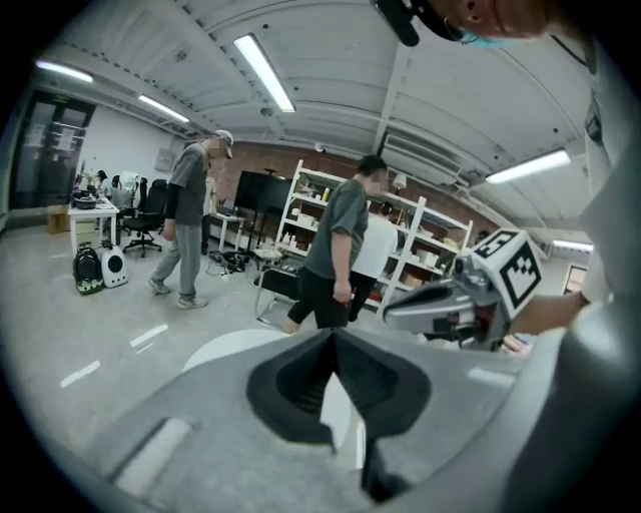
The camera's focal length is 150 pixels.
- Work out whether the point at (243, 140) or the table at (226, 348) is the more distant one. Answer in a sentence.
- From the camera's viewpoint, the farther of the point at (243, 140) and the table at (226, 348) is the point at (243, 140).
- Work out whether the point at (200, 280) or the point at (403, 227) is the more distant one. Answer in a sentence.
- From the camera's viewpoint, the farther of the point at (200, 280) and the point at (403, 227) is the point at (403, 227).
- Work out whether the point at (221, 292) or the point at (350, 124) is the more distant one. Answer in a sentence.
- From the camera's viewpoint, the farther of the point at (221, 292) and the point at (350, 124) is the point at (350, 124).
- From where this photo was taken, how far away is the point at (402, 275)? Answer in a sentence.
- From where the picture was taken, the point at (402, 275) is about 2.29 m away.
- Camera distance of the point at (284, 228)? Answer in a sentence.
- The camera's distance to the point at (284, 228) comes out to 2.42 m.
